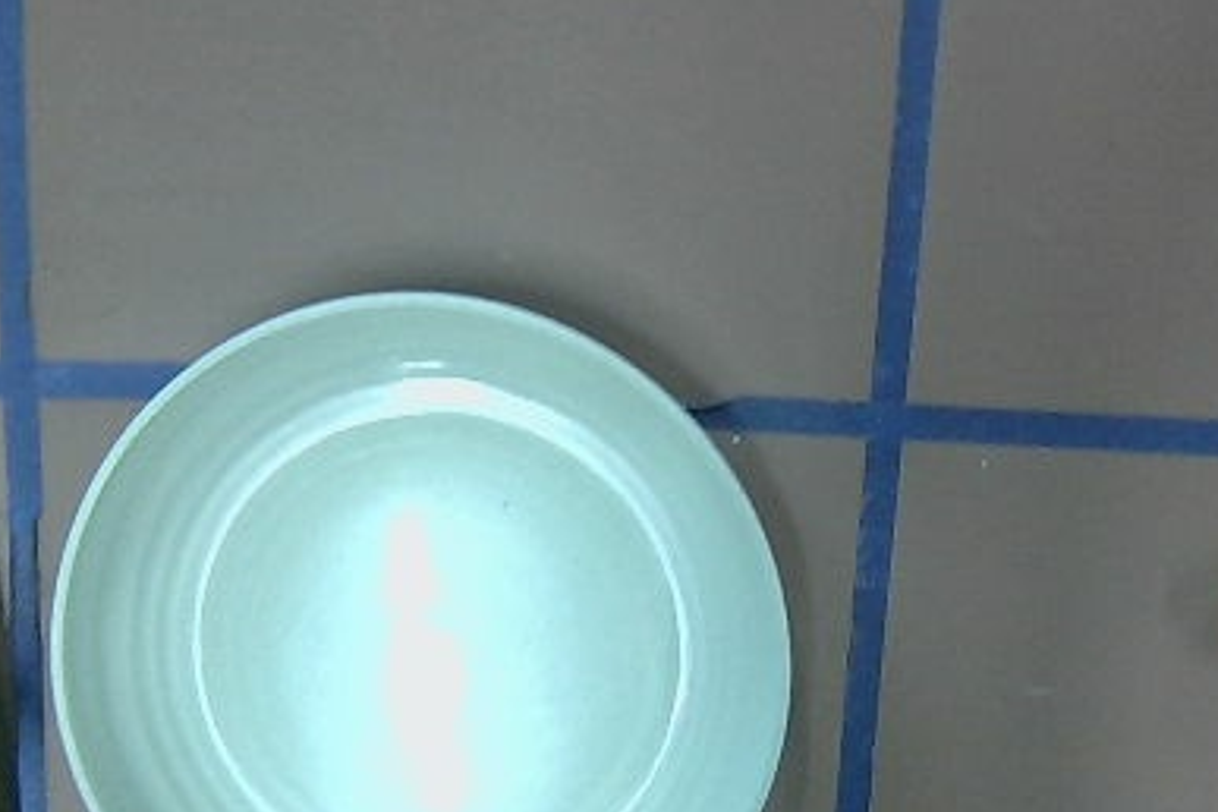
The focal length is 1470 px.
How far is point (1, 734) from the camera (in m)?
0.424
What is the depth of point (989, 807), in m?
0.428
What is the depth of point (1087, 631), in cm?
41.7
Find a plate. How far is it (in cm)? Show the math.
Location: (423, 659)
Edges: (60, 570), (783, 738)
Apparent size = sqrt((783 - 60)**2 + (738 - 570)**2) = 742 px
Real size ~ 19.7 cm
Distance = focal length * real size / apparent size = 1470 * 19.7 / 742 = 39.0 cm
